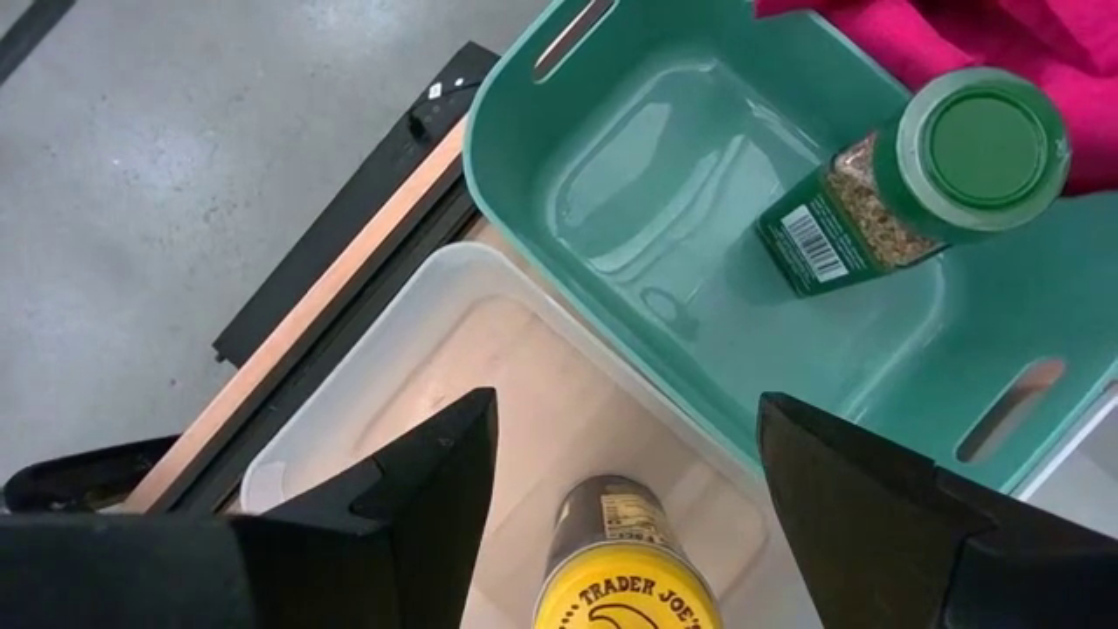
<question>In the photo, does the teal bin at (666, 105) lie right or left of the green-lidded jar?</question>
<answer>left</answer>
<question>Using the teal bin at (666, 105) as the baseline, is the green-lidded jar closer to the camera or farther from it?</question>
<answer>closer</answer>
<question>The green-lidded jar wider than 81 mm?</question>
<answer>no</answer>
